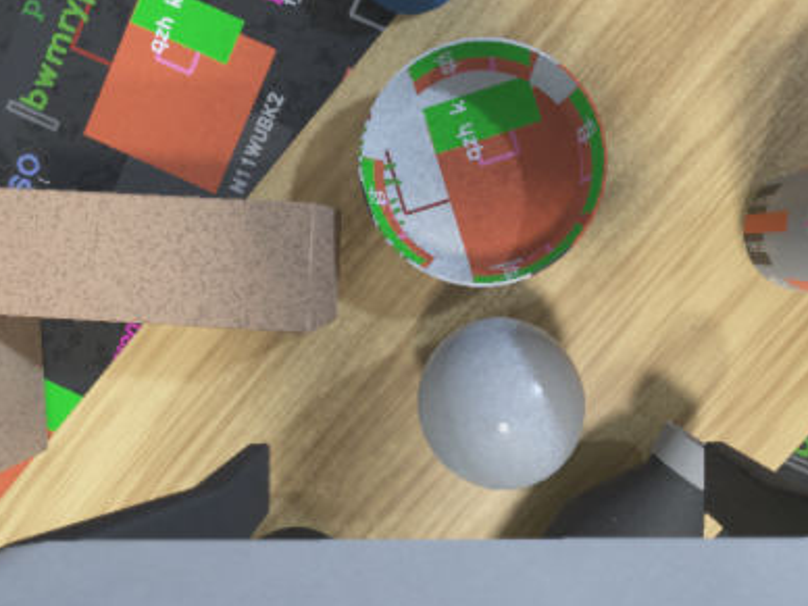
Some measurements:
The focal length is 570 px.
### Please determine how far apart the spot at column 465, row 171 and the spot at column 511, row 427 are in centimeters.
11.7

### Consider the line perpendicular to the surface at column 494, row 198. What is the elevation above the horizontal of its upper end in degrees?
90

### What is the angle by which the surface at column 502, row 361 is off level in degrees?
41

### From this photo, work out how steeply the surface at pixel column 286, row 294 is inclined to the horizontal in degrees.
0

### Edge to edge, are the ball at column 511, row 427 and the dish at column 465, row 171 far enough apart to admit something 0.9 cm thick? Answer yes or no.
Yes

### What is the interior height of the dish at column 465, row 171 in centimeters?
2.4

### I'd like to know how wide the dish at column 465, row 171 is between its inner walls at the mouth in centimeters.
9.9

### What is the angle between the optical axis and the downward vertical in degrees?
10

